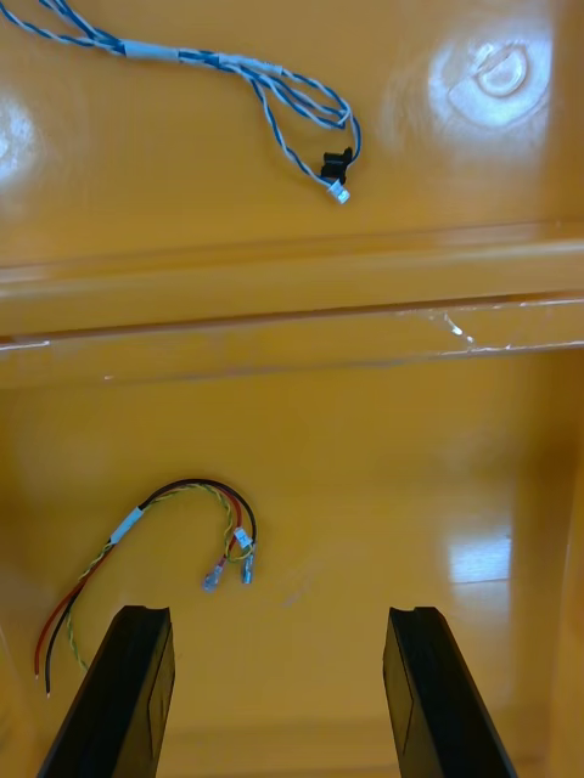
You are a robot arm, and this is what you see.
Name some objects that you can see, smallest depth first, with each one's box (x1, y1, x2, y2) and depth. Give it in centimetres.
- blue and white cable: [0, 0, 361, 203]; 18.0 cm
- yellow plastic bin: [0, 0, 584, 778]; 21.6 cm

